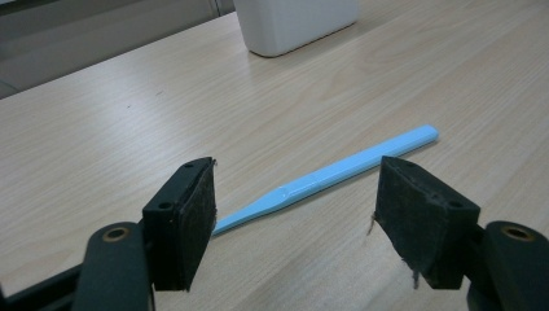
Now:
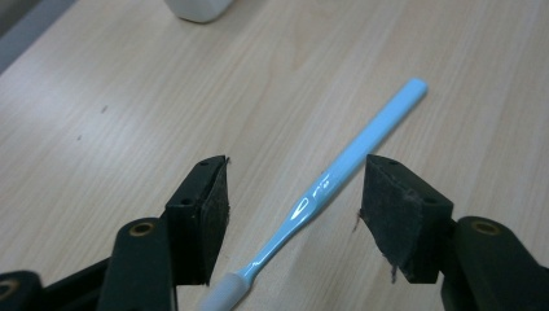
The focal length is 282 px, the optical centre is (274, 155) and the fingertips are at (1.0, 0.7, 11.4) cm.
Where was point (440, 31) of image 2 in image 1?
[469, 100]
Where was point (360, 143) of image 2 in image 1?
[357, 158]
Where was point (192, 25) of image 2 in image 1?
[256, 56]
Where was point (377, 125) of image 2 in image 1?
[378, 150]
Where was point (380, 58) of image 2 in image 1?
[403, 108]
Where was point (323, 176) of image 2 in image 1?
[308, 177]
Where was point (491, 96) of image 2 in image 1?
[505, 159]
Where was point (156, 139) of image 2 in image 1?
[171, 126]
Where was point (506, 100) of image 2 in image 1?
[521, 166]
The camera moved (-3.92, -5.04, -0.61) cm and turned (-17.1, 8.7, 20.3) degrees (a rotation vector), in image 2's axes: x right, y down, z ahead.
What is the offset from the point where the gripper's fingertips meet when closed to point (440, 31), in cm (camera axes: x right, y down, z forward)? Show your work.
Same point in image 1: (469, 100)
Lens distortion: small
Without the rotation = (469, 100) rotated by (17.1, -8.7, -20.3) degrees = (387, -49)
Disparity in y = -49 - 31 = -80 px
Pixels from centre = -49 - 155 = -204 px
Depth = (focal length × move down - pixels from centre × move ahead) / disparity = (282 × (-5.04) - (-204) × (-0.61)) / (-80) = (-1421.28 - 124.44) / (-80) = -1545.72 / (-80) = 19.3 cm
Right of the camera ≈ 11.6 cm
Down from the camera ≈ -8.5 cm
From the fingertips = (right, down, depth) - fingertips = (11.6, -8.5, 19.3) - (1.0, 0.7, 11.4) = (10.6, -9.2, 7.9) cm
If I closed now, would that point be between the fingertips? no
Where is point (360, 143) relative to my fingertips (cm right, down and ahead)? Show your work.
Same point in image 1: (357, 158)
Lens distortion: small
Without the rotation = (357, 158) rotated by (17.1, -8.7, -20.3) degrees = (297, 52)
Disparity in y = 52 - 143 = -91 px
Pixels from centre = 52 - 155 = -103 px
Depth = (focal length × move down - pixels from centre × move ahead) / disparity = (282 × (-5.04) - (-103) × (-0.61)) / (-91) = (-1421.28 - 62.83) / (-91) = -1484.11 / (-91) = 16.3 cm
Right of the camera = (x - centre x) × depth / focal length = (360 - 274) × 16.3 / 282 = 5.0 cm
Down from the camera = (y - centre y) × depth / focal length = (143 - 155) × 16.3 / 282 = -0.7 cm
From the fingertips = (right, down, depth) - fingertips = (5.0, -0.7, 16.3) - (1.0, 0.7, 11.4) = (4.0, -1.4, 4.9) cm
If I closed now, would that point be between the fingertips? no
